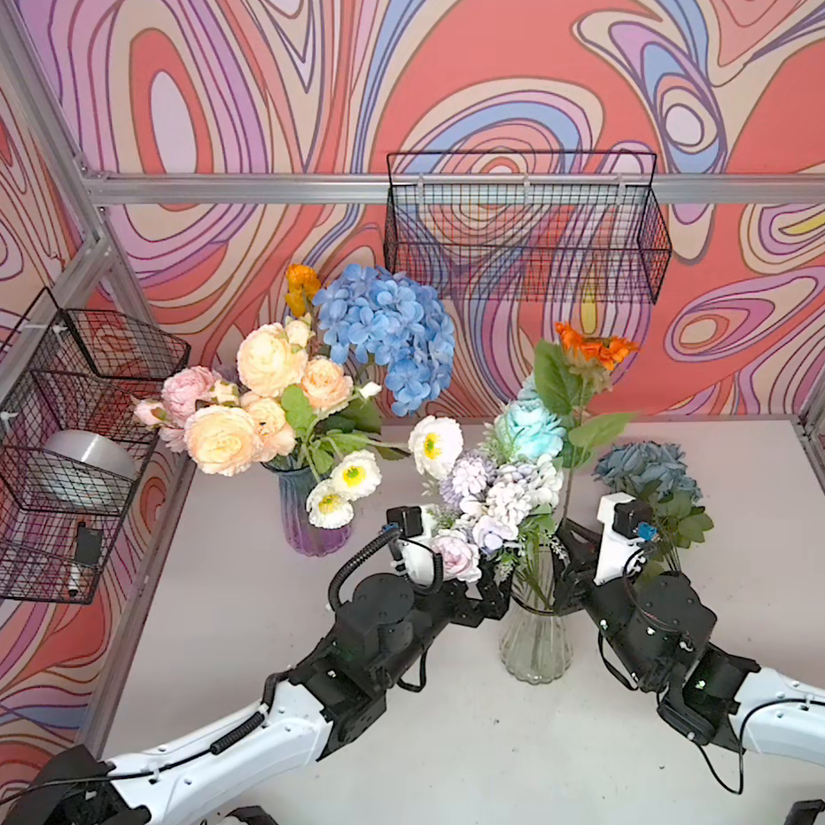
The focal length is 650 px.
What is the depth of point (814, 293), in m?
1.10
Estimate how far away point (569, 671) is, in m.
0.91
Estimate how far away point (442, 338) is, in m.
0.76
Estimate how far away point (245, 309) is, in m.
1.10
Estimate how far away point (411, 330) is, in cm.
72.6
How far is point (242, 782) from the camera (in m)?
0.52
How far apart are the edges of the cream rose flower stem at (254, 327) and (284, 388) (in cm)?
8.0
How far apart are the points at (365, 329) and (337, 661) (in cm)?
35.2
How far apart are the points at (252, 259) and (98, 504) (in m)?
0.47
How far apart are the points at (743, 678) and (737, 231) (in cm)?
72.9
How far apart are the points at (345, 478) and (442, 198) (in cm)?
50.1
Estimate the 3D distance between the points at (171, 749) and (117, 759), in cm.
3.7
